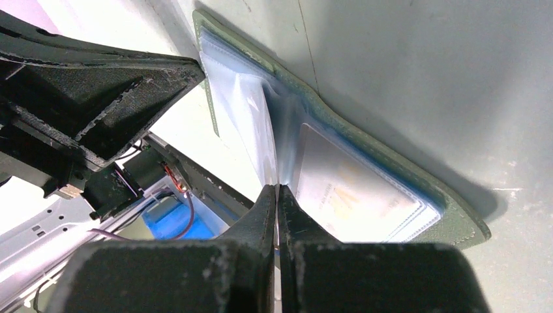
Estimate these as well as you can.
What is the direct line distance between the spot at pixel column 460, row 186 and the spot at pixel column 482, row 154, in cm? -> About 1.6 cm.
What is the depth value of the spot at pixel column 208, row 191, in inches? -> About 16.4 in.
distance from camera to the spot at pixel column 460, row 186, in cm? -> About 9.2 cm.
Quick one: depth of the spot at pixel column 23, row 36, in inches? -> About 5.4 in.
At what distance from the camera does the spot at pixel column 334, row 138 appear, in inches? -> About 4.6 in.
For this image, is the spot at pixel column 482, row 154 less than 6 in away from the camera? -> Yes.
